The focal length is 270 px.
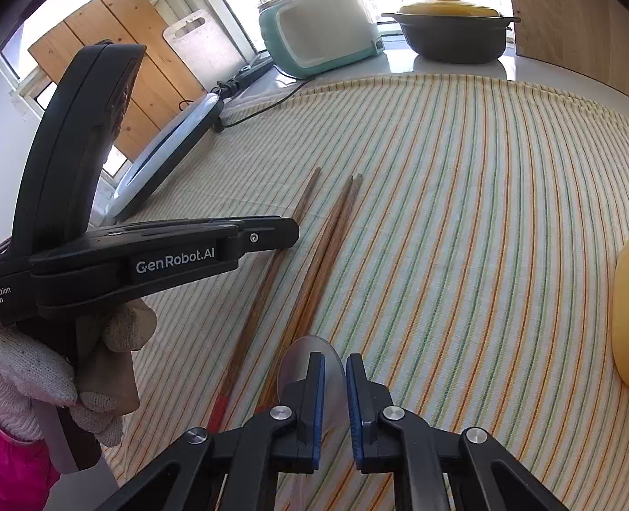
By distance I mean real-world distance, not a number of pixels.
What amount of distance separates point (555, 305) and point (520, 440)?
0.228 ft

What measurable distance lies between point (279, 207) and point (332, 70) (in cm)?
30.0

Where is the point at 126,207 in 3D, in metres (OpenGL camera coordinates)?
(-0.254, 0.073, -0.301)

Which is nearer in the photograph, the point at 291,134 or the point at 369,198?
the point at 369,198

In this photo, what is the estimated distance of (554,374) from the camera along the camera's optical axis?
0.264 feet

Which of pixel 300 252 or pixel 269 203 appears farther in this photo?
pixel 269 203

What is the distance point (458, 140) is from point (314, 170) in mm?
117

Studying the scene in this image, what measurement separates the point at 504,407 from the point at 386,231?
11.6 centimetres

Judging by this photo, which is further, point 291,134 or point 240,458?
point 291,134

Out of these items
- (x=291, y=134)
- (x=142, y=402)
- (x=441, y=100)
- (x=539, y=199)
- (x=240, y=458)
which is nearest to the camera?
(x=240, y=458)

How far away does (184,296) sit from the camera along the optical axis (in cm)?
19.8

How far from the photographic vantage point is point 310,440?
0.063m

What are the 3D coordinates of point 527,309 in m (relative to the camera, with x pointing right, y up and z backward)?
(0.105, -0.024, -0.102)

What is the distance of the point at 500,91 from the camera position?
19.5cm

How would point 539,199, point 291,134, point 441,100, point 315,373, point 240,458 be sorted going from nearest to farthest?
1. point 240,458
2. point 315,373
3. point 539,199
4. point 441,100
5. point 291,134

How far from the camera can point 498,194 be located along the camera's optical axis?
0.141 meters

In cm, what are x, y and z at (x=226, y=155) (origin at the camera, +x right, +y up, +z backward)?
(-10.4, 12.0, -29.7)

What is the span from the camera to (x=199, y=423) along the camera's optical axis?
138 mm

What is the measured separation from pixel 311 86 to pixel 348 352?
0.350 meters

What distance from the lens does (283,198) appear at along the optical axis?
0.210m

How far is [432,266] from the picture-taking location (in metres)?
0.136

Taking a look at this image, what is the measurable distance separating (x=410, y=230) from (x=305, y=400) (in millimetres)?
114

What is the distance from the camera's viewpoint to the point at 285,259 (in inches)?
6.95
